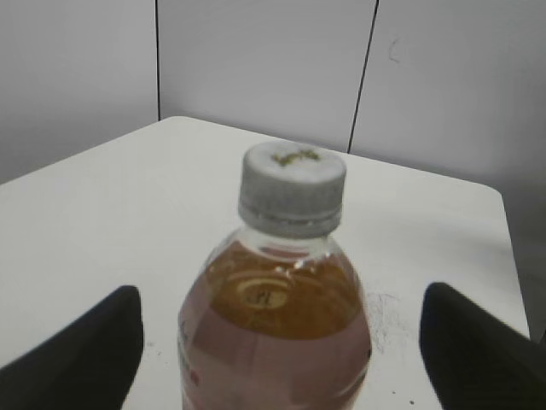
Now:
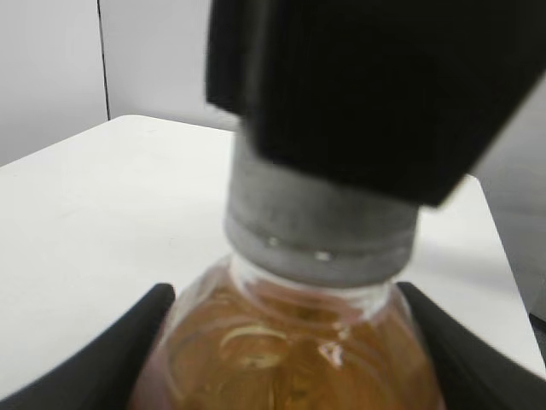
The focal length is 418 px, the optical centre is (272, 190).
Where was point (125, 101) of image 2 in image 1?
[176, 103]
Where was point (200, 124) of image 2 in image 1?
[241, 127]
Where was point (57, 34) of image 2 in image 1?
[120, 41]
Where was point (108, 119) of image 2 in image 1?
[158, 119]
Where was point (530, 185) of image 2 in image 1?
out of view
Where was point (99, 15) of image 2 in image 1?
[157, 25]
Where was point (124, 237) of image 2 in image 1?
[172, 225]
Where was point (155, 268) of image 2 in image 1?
[197, 252]
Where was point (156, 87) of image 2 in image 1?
[203, 92]
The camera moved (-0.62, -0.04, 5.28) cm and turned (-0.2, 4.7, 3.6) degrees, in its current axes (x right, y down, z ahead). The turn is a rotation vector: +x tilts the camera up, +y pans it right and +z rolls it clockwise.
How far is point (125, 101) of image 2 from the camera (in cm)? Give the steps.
Match in image 1: (176, 103)
Lens distortion: small
Corrected for the turn = (176, 103) rotated by (0.2, -4.7, -3.6) degrees = (134, 107)
Disparity in x = 134 - 125 = 9 px, too small to triangulate
Estimated depth ~ 78.4 cm
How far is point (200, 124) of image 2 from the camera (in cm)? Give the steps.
Match in image 1: (241, 127)
Lens distortion: small
Corrected for the turn = (241, 127) rotated by (0.2, -4.7, -3.6) degrees = (202, 128)
Disparity in y = 128 - 124 = 4 px, too small to triangulate
Estimated depth ~ 75.7 cm
